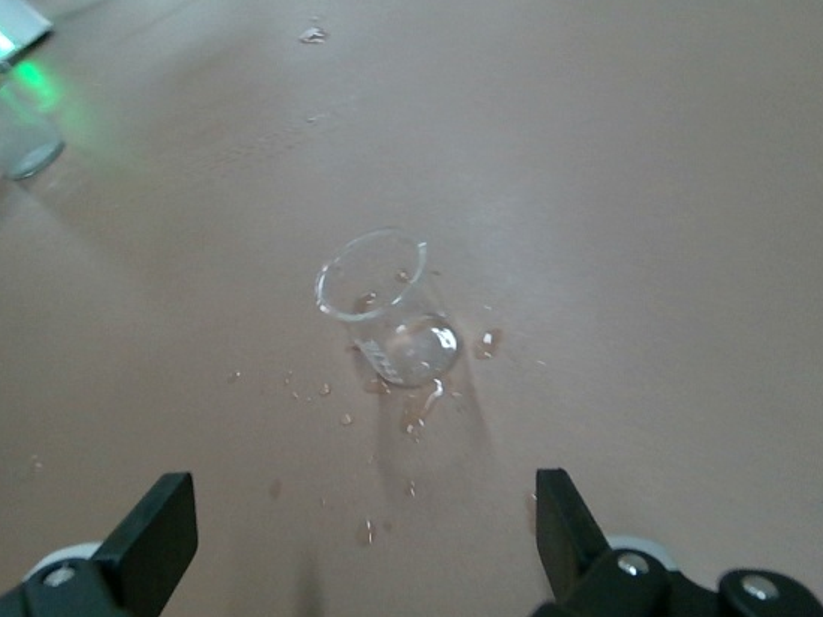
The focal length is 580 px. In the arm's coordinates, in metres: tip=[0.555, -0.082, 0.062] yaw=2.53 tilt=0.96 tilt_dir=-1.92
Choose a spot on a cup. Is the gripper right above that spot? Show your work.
Cup: at (424, 342)
Going straight down, the gripper lands at: (446, 563)
Gap right in the image ≈ 0.000 m
Gap up in the image ≈ 0.093 m
Image right, in the arm's axes = (cos(yaw), sin(yaw)) = (cos(2.53), sin(2.53)) = (-0.819, 0.574)
Image up, in the arm's axes = (-sin(yaw), cos(yaw)) = (-0.574, -0.819)
Move = gap right * image right + gap up * image up = 0.000 * (-0.819, 0.574) + 0.093 * (-0.574, -0.819) = (-0.053, -0.076) m
Target = tip + move = (0.555, -0.082) + (-0.053, -0.076) = (0.502, -0.158) m
Length of the move = sqrt((-0.053)^2 + (-0.076)^2) = 0.093 m
Lined up (within 0.02 m)? 0.093 >= 0.02, so no
